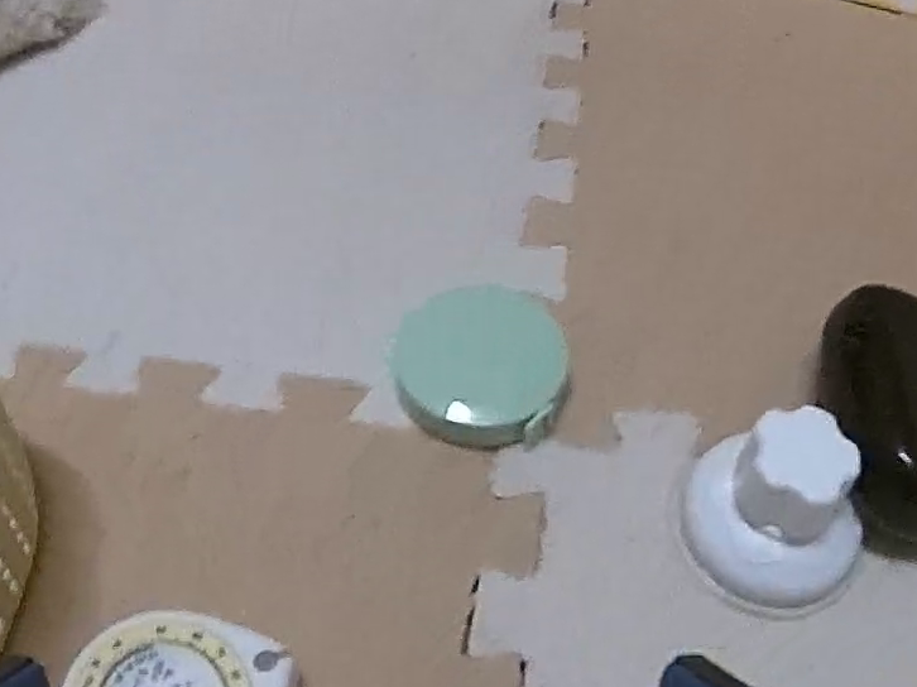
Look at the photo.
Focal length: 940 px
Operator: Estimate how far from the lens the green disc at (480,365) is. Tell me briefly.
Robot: Close to 262 millimetres.
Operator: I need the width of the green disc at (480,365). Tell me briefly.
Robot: My estimate is 51 millimetres.
